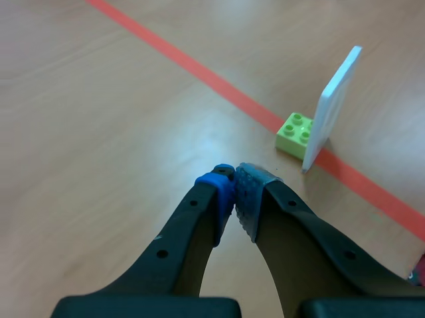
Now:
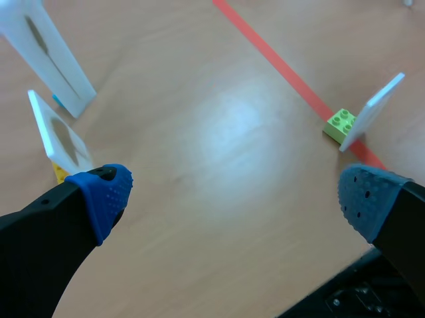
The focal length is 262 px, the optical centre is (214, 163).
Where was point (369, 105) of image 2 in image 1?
[326, 95]
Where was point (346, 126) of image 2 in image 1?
[304, 135]
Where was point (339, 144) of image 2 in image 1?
[300, 161]
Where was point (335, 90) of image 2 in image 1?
[280, 93]
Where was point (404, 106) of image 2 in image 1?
[367, 97]
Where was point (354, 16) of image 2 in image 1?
[283, 12]
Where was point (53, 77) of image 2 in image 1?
out of view
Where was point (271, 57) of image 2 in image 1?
[195, 70]
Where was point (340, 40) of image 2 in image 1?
[274, 38]
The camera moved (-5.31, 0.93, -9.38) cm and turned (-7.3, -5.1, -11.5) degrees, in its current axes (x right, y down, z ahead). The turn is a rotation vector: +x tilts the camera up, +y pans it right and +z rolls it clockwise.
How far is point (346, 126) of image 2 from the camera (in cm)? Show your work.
Match in image 1: (304, 135)
Lens distortion: small
Without the rotation = (304, 135) rotated by (7.3, 5.1, 11.5) degrees = (340, 121)
Parallax in x = 340 - 346 = -6 px, too small to triangulate
Estimated depth: about 31.0 cm
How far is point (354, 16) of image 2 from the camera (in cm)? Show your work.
Match in image 1: (283, 12)
Lens distortion: small
Without the rotation = (283, 12) rotated by (7.3, 5.1, 11.5) degrees = (352, -20)
Parallax in y = -20 - 16 = -36 px
Pixels from centre = -20 - 163 = -183 px
Depth = (focal length * move down - pixels from centre * move ahead) / parallax = (262 * 0.93 - (-183) * (-9.38)) / (-36) = (243.66 - 1716.54) / (-36) = -1472.88 / (-36) = 40.9 cm
